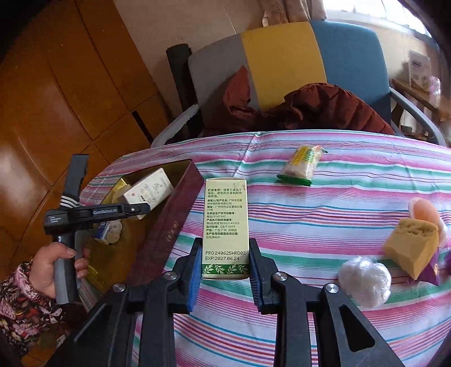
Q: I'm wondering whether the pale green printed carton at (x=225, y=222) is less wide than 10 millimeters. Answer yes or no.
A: No
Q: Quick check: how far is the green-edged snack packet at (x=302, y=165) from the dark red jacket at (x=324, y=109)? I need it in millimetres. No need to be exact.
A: 338
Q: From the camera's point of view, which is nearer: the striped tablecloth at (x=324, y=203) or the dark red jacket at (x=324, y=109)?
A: striped tablecloth
